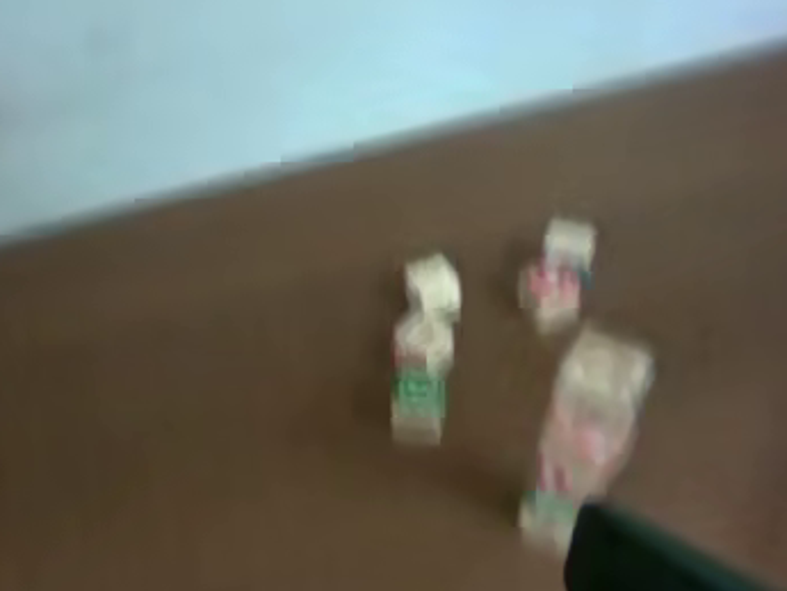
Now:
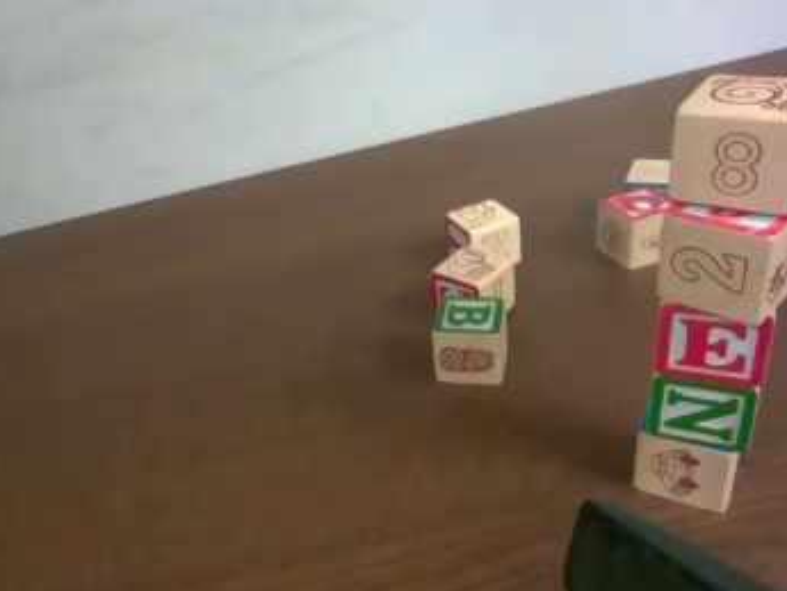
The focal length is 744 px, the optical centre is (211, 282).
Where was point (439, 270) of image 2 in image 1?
[397, 334]
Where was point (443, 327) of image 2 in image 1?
[399, 398]
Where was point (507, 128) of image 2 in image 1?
[459, 141]
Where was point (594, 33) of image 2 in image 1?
[540, 55]
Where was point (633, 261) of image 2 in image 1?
[542, 332]
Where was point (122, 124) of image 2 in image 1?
[121, 142]
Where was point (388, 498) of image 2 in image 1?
[358, 533]
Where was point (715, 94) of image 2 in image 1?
[586, 365]
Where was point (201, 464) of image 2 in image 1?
[224, 498]
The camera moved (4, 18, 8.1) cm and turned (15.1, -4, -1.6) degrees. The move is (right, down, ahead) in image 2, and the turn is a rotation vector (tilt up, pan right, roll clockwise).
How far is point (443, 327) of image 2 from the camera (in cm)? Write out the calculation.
In image 1: (399, 398)
Lens distortion: small
Corrected for the turn = (399, 398) rotated by (-15.1, 4, 1.6) degrees = (467, 625)
Shift in y = 625 - 327 = 298 px
Pixels from centre = 625 - 282 = 343 px
Depth = (focal length * move down - pixels from centre * move ahead) / shift = (744 * 18 - 343 * 8.1) / 298 = (13392 - 2778.3) / 298 = 10613.7 / 298 = 35.6 cm
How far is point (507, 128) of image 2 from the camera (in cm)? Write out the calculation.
In image 1: (459, 141)
Lens distortion: small
Corrected for the turn = (459, 141) rotated by (-15.1, 4, 1.6) degrees = (516, 346)
Shift in y = 346 - 128 = 218 px
Pixels from centre = 346 - 282 = 64 px
Depth = (focal length * move down - pixels from centre * move ahead) / shift = (744 * 18 - 64 * 8.1) / 218 = (13392 - 518.4) / 218 = 12873.6 / 218 = 59.1 cm
